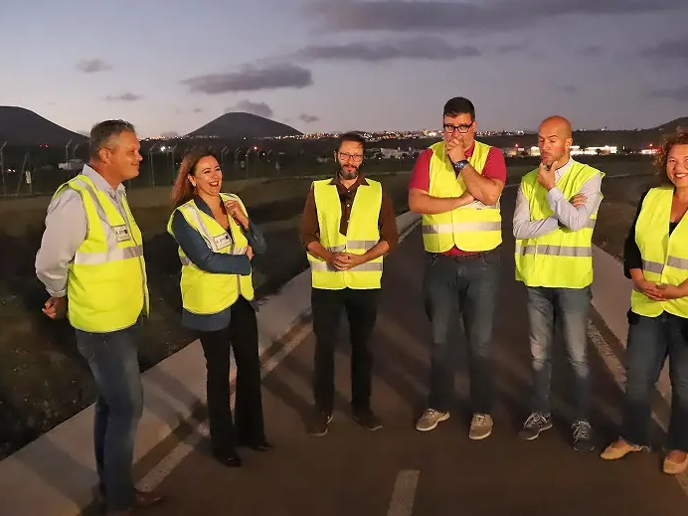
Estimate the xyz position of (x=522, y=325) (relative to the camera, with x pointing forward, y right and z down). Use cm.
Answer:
(957, 219, 83)

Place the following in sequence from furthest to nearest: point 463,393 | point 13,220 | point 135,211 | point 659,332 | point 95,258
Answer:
point 135,211 → point 13,220 → point 463,393 → point 659,332 → point 95,258

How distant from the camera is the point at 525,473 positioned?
5019 mm

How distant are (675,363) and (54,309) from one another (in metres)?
3.76

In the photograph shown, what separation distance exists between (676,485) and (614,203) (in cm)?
3241

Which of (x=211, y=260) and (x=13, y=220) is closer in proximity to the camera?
(x=211, y=260)

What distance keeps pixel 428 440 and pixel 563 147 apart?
2274mm

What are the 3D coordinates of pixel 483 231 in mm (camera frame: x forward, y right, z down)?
(5453, 974, -187)

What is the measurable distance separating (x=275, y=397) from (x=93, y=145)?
3.27m

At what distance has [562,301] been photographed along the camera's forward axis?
17.7ft

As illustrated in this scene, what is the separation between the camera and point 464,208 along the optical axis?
17.8 feet

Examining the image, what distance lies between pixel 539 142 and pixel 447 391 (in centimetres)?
201

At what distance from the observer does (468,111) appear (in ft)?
17.4

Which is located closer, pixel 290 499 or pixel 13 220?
pixel 290 499

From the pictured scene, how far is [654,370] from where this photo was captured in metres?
5.07

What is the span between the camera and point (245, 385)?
18.2 ft

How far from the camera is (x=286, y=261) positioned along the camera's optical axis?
57.4ft

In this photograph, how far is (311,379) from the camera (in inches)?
292

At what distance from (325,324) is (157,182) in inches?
2024

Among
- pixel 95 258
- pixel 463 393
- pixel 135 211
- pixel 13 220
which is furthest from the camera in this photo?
pixel 135 211

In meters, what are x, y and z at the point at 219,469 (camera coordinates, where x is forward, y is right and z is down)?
(5.25, -0.83, 1.41)

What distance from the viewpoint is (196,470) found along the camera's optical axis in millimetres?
5229

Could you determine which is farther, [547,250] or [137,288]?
[547,250]
